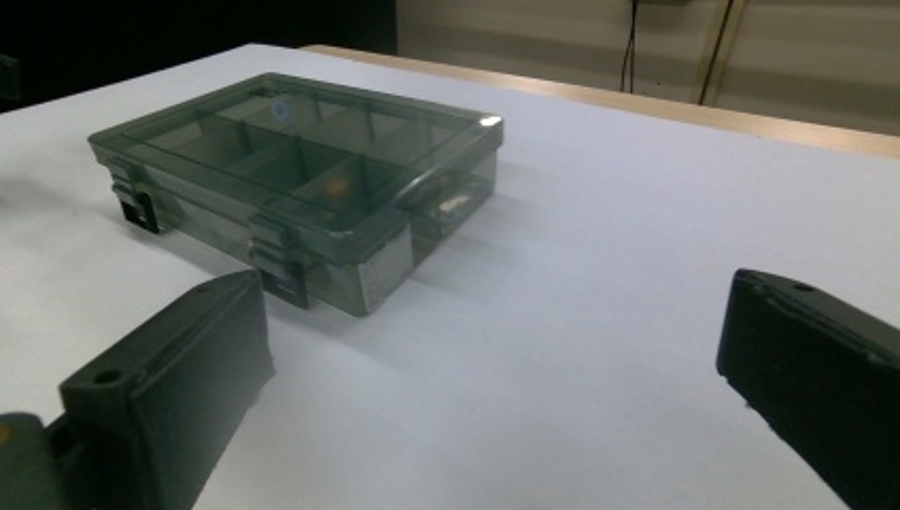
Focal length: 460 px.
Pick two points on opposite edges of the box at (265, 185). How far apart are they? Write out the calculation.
True size ≈ 20.8 cm
Edges: (95, 154), (460, 222)
Size in pixels = √((460 − 95)² + (222 − 154)²) = 371 px
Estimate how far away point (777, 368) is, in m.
0.076
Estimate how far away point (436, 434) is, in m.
0.156
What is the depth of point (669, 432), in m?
0.153
